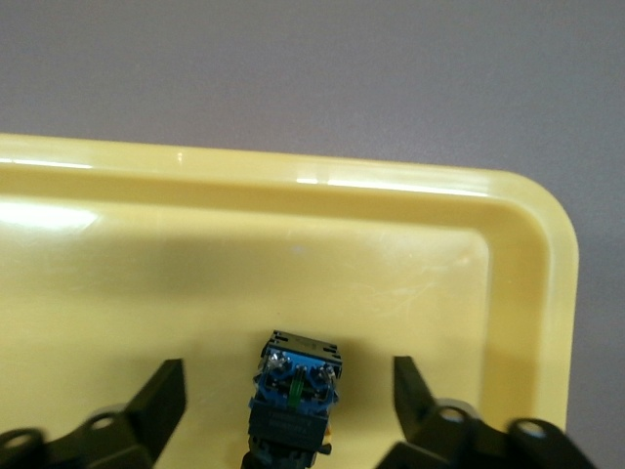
The gripper is lined up with the yellow tray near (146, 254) once it moves 0.071 metres left and 0.048 metres up.
